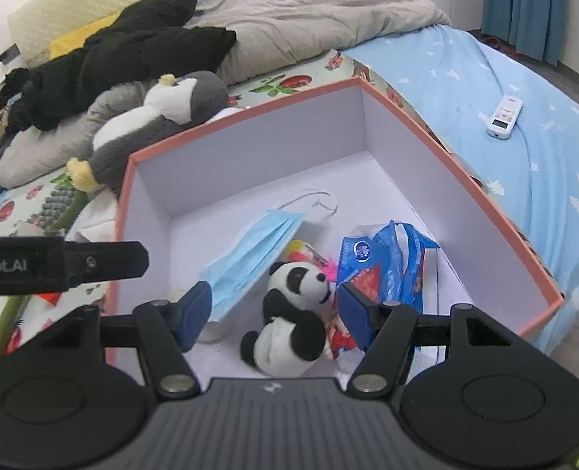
> Which has the larger depth value, the point at (312, 48) or the point at (131, 70)? Answer in JSON.
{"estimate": "point at (312, 48)"}
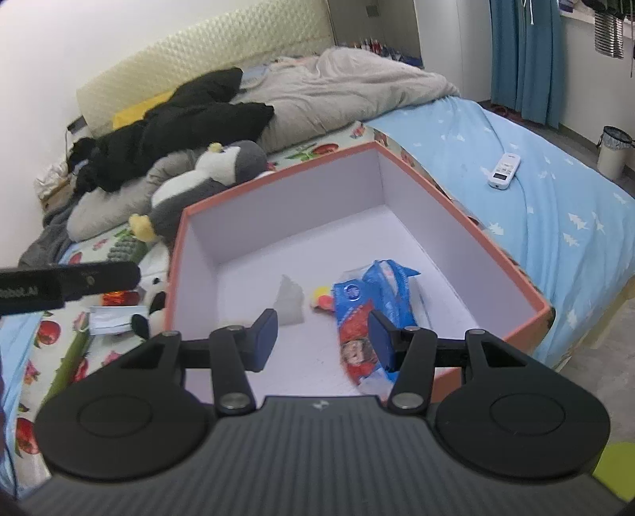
> Which has the larger depth value, the point at (497, 69) or the point at (336, 52)? Answer in JSON.
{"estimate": "point at (497, 69)"}
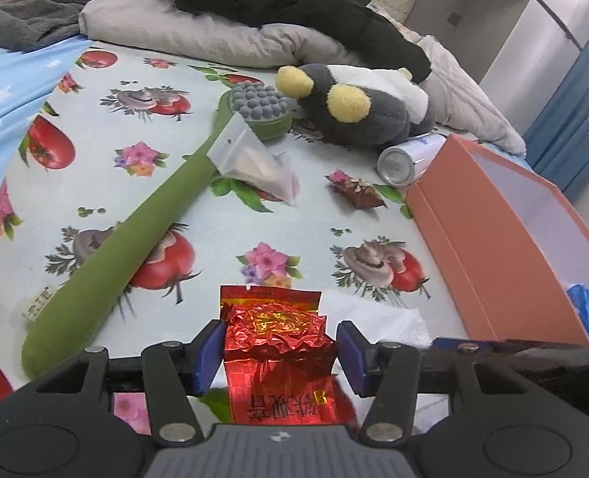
> Which has the larger depth value, the point at (389, 147) or the point at (327, 385)? Answer in JSON.
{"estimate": "point at (389, 147)"}
